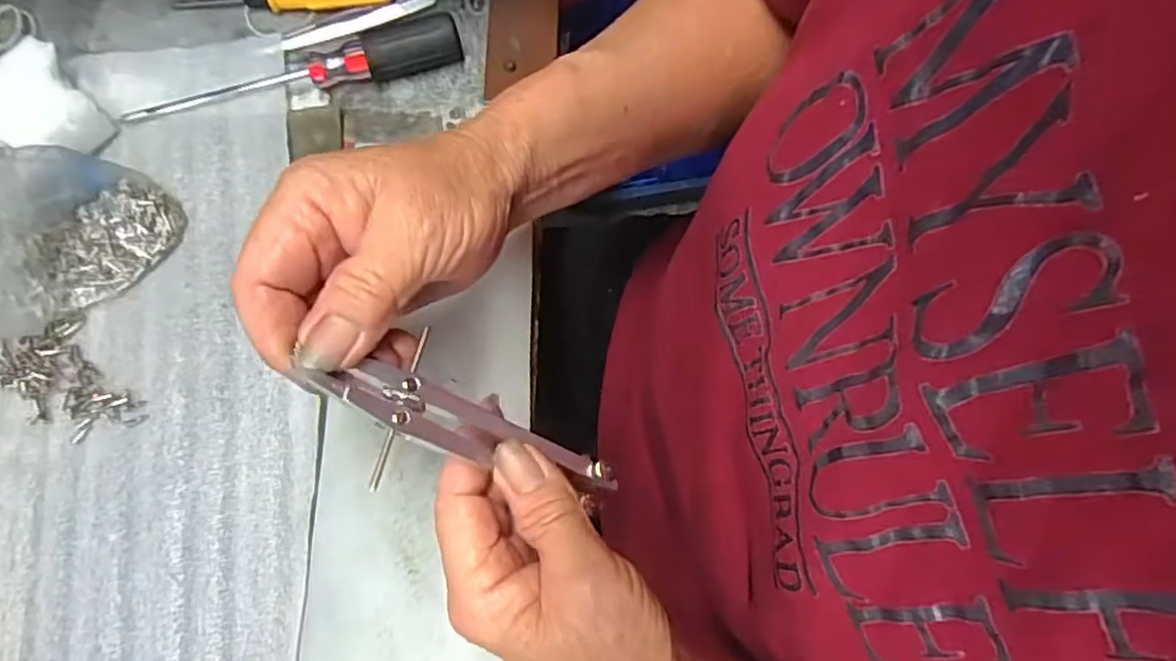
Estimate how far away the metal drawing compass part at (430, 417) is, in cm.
22.0
